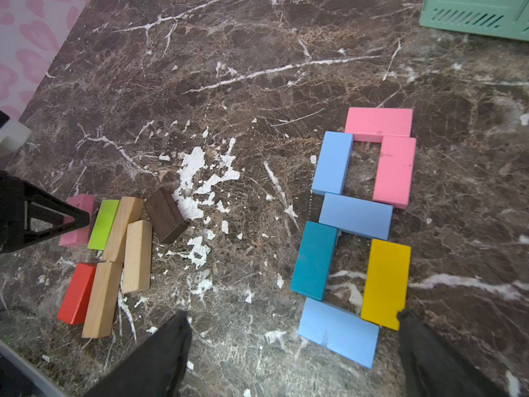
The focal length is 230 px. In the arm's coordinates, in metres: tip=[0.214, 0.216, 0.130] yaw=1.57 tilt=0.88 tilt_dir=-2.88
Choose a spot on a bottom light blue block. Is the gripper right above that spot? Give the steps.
Bottom light blue block: pixel (338, 338)
Where the gripper would land: (331, 308)
Offset right in the image ~ 0.005 m
Offset up in the image ~ -0.020 m
Image right, in the arm's axes = (cos(yaw), sin(yaw)) = (cos(1.57), sin(1.57)) = (0.001, 1.000)
Image up, in the arm's axes = (-sin(yaw), cos(yaw)) = (-1.000, 0.001)
Move = offset right * image right + offset up * image up = 0.005 * (0.001, 1.000) + (-0.020) * (-1.000, 0.001) = (0.020, 0.005) m
New position = tip + move = (0.214, 0.216) + (0.020, 0.005) = (0.234, 0.221) m
Distance to move = sqrt(0.020**2 + 0.005**2) = 0.021 m
Lined up (within 0.02 m)? 0.021 >= 0.02, so no
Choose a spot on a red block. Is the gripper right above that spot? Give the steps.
Red block: pixel (77, 293)
Where the gripper would land: (331, 308)
Offset right in the image ~ -0.300 m
Offset up in the image ~ 0.007 m
Image right, in the arm's axes = (cos(yaw), sin(yaw)) = (cos(1.57), sin(1.57)) = (0.001, 1.000)
Image up, in the arm's axes = (-sin(yaw), cos(yaw)) = (-1.000, 0.001)
Move = offset right * image right + offset up * image up = -0.300 * (0.001, 1.000) + 0.007 * (-1.000, 0.001) = (-0.007, -0.300) m
New position = tip + move = (0.214, 0.216) + (-0.007, -0.300) = (0.207, -0.084) m
Distance to move = sqrt((-0.007)**2 + (-0.300)**2) = 0.300 m
Lined up (within 0.02 m)? 0.300 >= 0.02, so no
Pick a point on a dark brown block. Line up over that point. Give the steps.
Dark brown block: pixel (165, 216)
Where the gripper would land: (331, 308)
Offset right in the image ~ -0.186 m
Offset up in the image ~ 0.085 m
Image right, in the arm's axes = (cos(yaw), sin(yaw)) = (cos(1.57), sin(1.57)) = (0.001, 1.000)
Image up, in the arm's axes = (-sin(yaw), cos(yaw)) = (-1.000, 0.001)
Move = offset right * image right + offset up * image up = -0.186 * (0.001, 1.000) + 0.085 * (-1.000, 0.001) = (-0.085, -0.186) m
New position = tip + move = (0.214, 0.216) + (-0.085, -0.186) = (0.129, 0.030) m
Distance to move = sqrt((-0.085)**2 + (-0.186)**2) = 0.205 m
Lined up before moving (within 0.02 m)? 0.205 >= 0.02, so no
